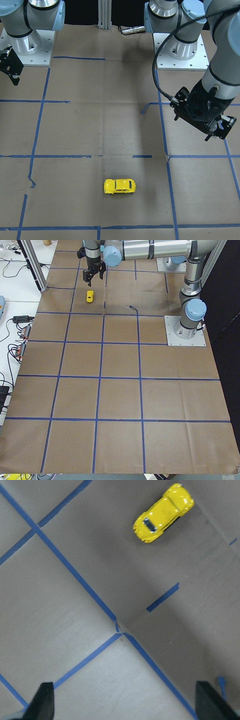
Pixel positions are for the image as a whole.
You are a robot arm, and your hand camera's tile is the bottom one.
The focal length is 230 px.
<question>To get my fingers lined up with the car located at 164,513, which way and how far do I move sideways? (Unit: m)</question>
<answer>Right 0.080 meters</answer>
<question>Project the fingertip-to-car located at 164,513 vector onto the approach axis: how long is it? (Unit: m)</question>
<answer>Approximately 0.236 meters</answer>
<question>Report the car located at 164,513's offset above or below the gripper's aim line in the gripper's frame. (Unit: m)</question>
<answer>Up 0.176 meters</answer>
